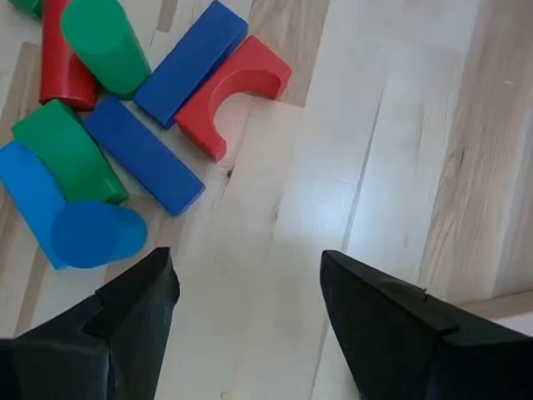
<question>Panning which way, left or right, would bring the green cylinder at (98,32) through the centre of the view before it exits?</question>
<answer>left</answer>
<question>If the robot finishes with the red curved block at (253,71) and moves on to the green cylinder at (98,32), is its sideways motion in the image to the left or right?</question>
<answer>left</answer>
